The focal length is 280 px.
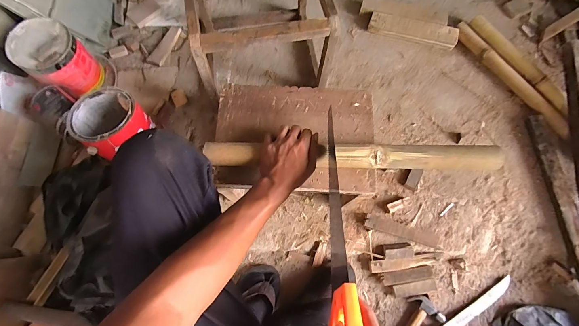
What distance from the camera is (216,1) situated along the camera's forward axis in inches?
36.99

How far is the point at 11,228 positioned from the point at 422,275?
3.397ft

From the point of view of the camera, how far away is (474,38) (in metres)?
0.858

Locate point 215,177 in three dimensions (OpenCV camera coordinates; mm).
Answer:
(-144, 28, 538)

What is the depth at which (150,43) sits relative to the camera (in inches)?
34.86

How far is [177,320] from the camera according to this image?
27.5cm

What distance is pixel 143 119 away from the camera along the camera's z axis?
659mm

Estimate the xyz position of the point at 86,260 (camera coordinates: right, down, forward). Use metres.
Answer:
(-0.421, 0.202, 0.569)

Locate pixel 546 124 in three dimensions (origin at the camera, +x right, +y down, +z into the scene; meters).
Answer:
(0.713, -0.107, 0.799)

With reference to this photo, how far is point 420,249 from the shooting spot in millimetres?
734

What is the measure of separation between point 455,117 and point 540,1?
0.534 meters

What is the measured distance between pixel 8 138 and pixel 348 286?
881 millimetres

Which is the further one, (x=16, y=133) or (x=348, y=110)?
(x=16, y=133)

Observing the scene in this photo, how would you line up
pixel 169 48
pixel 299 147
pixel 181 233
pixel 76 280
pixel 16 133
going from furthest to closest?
pixel 169 48, pixel 16 133, pixel 76 280, pixel 299 147, pixel 181 233

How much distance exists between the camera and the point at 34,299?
584 millimetres

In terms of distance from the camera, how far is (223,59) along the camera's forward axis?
34.35 inches

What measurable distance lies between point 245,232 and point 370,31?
79.8cm

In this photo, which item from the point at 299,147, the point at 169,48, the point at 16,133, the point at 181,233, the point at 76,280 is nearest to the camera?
the point at 181,233

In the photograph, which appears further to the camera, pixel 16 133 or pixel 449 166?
pixel 16 133

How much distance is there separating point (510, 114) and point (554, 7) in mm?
427

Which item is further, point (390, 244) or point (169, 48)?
point (169, 48)

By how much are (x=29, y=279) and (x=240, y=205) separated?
0.605 meters

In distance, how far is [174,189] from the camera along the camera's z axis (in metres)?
0.384
